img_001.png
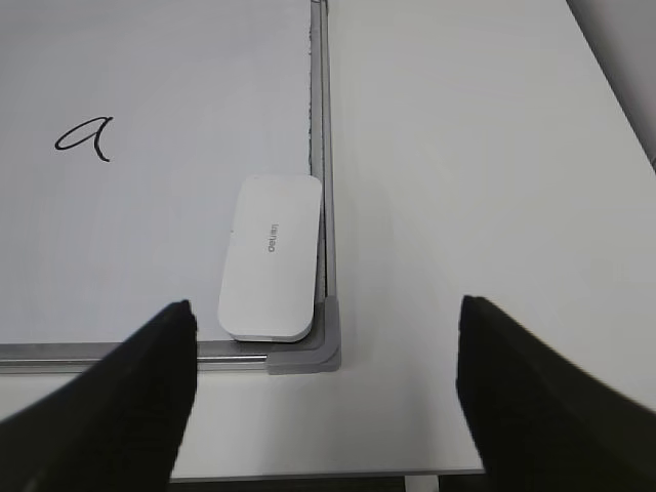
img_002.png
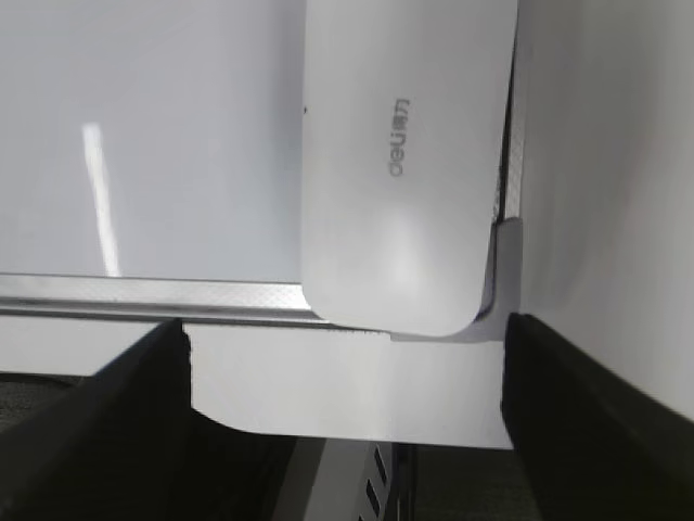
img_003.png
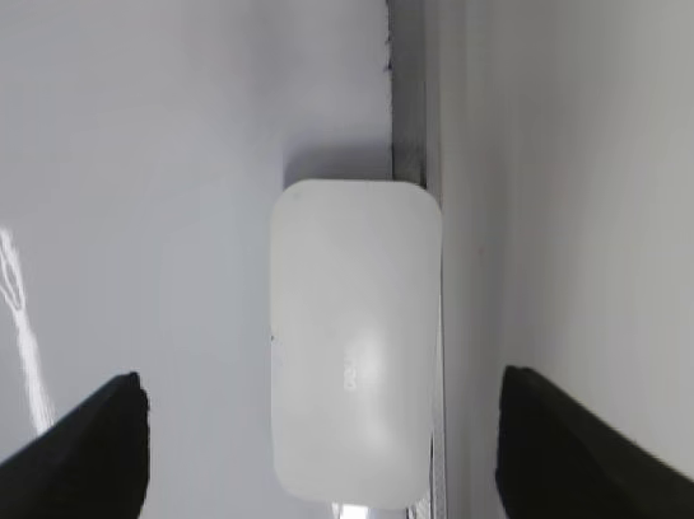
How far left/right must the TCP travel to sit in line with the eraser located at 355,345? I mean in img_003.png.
right: 1.6 cm

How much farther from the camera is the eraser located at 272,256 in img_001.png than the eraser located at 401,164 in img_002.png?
16.6 cm

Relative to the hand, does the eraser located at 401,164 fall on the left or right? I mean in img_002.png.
right

